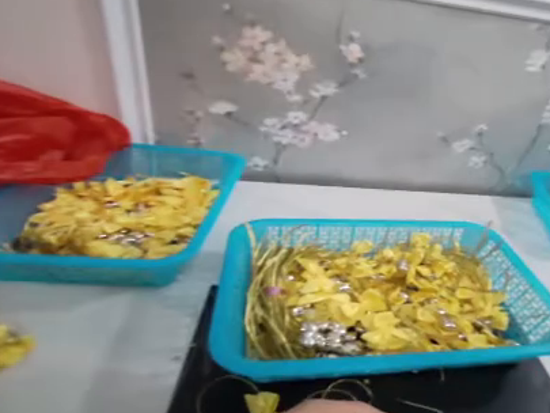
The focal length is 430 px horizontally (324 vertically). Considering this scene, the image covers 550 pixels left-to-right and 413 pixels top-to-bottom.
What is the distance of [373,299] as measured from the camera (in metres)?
0.386

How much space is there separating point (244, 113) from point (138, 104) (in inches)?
5.01

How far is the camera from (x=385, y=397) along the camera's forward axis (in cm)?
36.4

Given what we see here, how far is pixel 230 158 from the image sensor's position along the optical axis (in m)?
0.605

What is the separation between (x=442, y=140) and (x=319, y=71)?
21.7cm

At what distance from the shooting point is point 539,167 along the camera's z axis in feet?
1.989

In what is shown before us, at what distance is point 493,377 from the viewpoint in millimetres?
352

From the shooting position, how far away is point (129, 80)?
0.568m

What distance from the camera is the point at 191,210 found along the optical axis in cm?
54.6

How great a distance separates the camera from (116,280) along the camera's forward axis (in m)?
0.443

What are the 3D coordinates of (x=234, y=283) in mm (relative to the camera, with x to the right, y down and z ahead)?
(-30, 83, 379)

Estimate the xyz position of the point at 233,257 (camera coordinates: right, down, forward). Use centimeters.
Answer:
(-3.3, 5.9, 40.3)

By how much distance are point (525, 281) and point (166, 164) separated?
0.493 m

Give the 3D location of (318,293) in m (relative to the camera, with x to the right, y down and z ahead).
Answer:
(0.041, 0.105, 0.406)

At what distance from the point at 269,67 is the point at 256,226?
0.269m

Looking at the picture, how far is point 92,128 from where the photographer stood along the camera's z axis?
1.854 feet

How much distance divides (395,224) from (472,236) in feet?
0.292
